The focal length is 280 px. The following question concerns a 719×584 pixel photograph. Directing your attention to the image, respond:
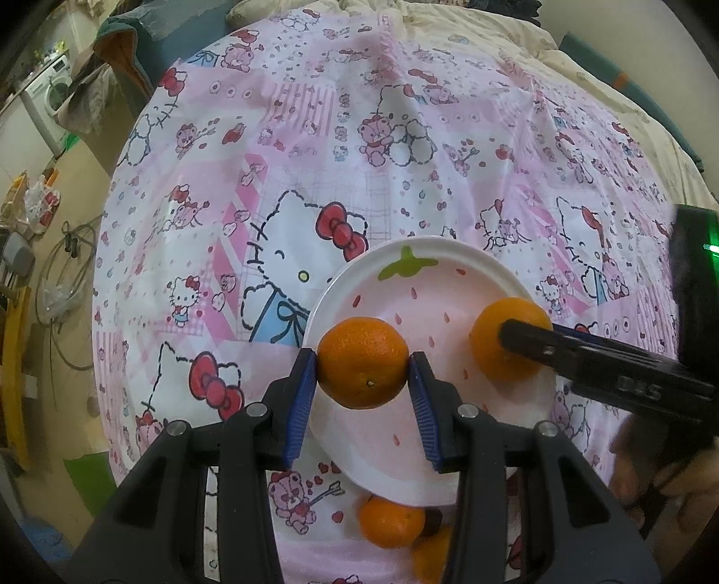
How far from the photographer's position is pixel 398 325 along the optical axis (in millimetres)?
207

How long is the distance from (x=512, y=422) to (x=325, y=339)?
16.7 centimetres

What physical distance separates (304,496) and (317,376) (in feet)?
0.345

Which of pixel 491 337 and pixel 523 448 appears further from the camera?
pixel 491 337

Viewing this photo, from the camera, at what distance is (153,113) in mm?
196

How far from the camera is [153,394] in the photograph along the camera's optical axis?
0.144 metres

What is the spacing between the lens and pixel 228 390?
0.157m

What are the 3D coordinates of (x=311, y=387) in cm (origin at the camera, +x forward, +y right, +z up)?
(10.5, -2.0, -4.0)

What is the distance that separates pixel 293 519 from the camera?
0.134 metres

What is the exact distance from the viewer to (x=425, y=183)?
245 mm

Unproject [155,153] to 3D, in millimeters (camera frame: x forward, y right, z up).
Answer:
(215, -226, 148)

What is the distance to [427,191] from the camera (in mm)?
243

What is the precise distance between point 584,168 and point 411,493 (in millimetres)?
473

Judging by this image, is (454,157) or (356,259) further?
(454,157)

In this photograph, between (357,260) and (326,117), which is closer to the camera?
(357,260)

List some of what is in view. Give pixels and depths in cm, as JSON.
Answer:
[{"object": "tangerine", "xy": [363, 364], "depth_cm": 11.0}, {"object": "white plate", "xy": [454, 265], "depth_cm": 21.7}]

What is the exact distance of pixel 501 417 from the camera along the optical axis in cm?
18.2

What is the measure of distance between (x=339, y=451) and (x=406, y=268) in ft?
0.458
